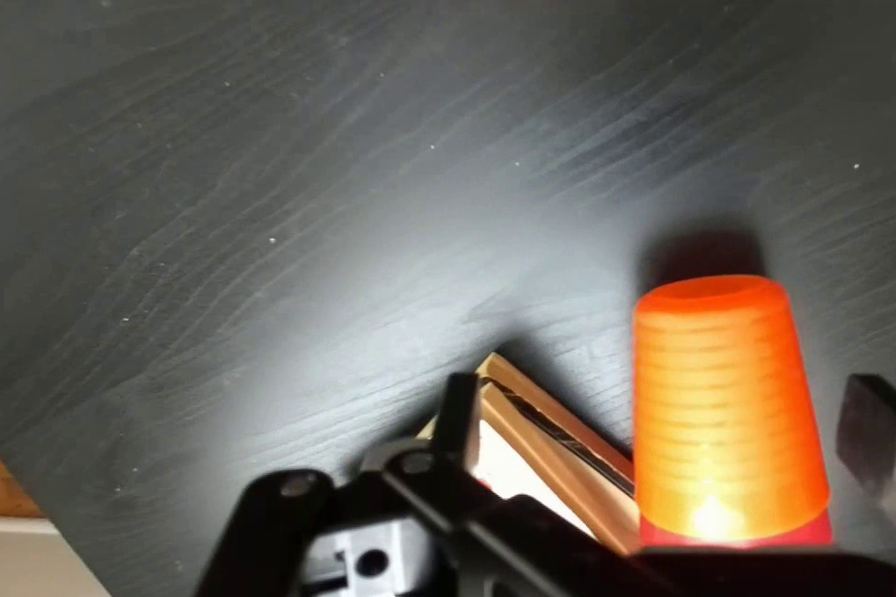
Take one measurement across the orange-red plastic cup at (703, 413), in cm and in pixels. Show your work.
Real size ≈ 6.5 cm
Edge pixels: (634, 426), (808, 394)
Apparent size = sqrt((808 - 634)^2 + (426 - 394)^2) = 177 px
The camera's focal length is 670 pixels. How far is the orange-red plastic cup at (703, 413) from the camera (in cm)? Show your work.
Distance = focal length * real size / apparent size = 670 * 6.5 / 177 = 24.6 cm
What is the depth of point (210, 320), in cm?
32.0
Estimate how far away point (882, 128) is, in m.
0.26
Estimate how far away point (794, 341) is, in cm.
24.9
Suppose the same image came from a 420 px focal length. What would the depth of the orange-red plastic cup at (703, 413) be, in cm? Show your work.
Distance = focal length * real size / apparent size = 420 * 6.5 / 177 = 15.4 cm
